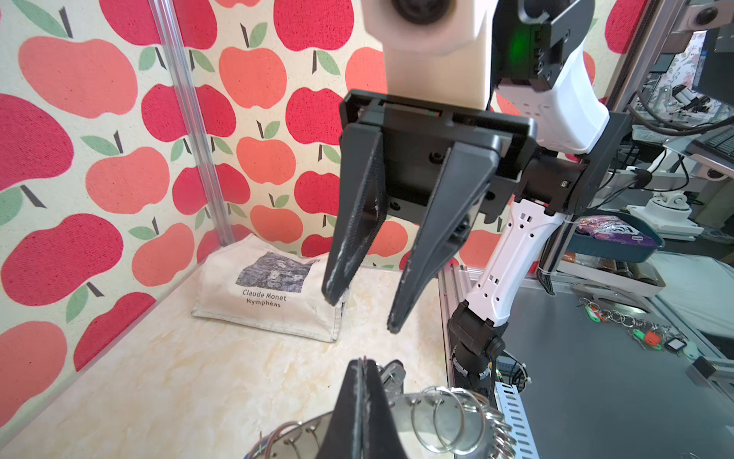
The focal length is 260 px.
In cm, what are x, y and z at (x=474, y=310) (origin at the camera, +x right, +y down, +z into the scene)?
(19.8, 14.1, 45.0)

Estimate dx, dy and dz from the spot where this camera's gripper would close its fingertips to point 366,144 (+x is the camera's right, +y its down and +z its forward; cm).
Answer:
(0.3, -8.8, 3.2)

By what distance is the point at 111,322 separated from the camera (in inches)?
23.07

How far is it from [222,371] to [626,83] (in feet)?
3.125

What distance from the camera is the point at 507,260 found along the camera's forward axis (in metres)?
0.415

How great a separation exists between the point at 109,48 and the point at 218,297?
1.789 ft

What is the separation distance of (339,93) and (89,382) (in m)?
0.762

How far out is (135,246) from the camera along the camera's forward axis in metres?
0.630

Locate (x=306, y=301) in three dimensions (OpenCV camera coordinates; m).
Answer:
(-0.125, 0.163, 0.582)

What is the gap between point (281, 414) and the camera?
1.480 ft

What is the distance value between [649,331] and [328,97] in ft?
3.013

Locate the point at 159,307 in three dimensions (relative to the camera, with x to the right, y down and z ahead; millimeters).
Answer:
(-505, 194, 644)

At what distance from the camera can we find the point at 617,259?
27.44 inches

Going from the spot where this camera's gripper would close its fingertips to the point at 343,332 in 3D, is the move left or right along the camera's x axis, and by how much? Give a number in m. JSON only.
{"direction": "left", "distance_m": 0.042}

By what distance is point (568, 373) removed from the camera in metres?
0.518

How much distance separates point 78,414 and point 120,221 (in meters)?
0.354

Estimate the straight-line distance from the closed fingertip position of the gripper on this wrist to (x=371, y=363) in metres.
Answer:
0.010

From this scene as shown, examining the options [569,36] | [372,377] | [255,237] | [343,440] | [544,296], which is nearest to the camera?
[343,440]

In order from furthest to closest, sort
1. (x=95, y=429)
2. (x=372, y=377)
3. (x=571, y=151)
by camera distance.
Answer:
(x=95, y=429) > (x=571, y=151) > (x=372, y=377)

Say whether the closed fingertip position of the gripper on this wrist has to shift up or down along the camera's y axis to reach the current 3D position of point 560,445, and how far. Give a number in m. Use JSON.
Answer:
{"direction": "down", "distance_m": 0.286}

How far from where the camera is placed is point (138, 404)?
462 mm

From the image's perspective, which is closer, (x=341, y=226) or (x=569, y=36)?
(x=341, y=226)

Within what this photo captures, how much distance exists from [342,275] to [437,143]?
0.073 m

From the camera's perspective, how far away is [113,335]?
1.941 ft

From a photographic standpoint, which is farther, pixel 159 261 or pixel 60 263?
pixel 159 261

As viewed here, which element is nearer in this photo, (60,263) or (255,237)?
(60,263)

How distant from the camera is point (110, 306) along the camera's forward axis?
1.917ft
